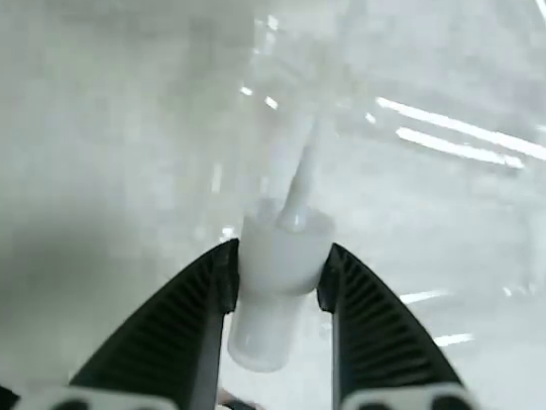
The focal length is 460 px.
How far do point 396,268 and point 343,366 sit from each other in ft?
0.47

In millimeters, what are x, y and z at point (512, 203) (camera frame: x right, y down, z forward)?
(114, -1, 218)

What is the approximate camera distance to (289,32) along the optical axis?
19.9 cm

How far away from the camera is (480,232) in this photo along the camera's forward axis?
22.1 cm

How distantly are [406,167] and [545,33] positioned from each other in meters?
0.08

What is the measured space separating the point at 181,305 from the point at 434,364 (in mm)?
56

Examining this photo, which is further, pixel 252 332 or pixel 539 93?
pixel 539 93

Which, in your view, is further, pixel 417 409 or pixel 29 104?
pixel 29 104

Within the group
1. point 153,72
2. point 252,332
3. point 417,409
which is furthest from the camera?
point 153,72

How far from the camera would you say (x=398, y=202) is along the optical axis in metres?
0.22

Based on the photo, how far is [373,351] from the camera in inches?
3.64

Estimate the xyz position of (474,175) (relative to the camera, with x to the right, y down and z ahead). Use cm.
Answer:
(9.5, -1.4, 21.4)

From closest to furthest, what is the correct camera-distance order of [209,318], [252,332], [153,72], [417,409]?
[417,409] → [209,318] → [252,332] → [153,72]

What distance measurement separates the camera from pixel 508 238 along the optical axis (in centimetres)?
22.2

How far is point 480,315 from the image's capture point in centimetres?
23.1

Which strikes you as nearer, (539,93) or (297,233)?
(297,233)

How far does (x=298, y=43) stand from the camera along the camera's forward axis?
20.0cm

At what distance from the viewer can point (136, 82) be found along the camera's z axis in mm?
202

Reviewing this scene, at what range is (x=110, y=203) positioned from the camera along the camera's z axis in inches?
8.38

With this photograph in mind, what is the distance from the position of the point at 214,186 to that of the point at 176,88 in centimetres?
4.7

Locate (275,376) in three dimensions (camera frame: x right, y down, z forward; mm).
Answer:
(1, 87, 235)

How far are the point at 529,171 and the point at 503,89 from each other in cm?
4.1

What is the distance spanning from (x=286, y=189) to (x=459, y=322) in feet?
0.37
